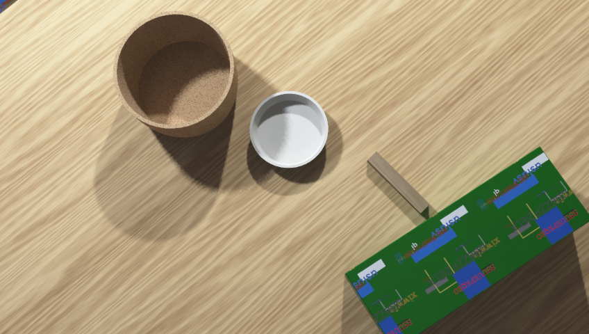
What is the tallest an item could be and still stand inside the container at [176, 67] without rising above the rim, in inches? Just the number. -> 3
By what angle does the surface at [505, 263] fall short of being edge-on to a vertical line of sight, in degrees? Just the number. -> 90
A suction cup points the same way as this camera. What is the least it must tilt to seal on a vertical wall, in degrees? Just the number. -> 79
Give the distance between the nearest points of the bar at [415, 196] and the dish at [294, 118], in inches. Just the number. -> 2
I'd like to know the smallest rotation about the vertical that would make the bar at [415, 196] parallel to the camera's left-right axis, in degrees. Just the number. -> 46
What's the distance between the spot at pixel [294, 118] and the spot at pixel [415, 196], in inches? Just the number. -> 7
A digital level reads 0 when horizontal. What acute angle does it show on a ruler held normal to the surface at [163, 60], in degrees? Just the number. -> 90
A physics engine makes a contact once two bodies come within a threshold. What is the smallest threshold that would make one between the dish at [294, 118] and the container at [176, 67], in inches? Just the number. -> 1
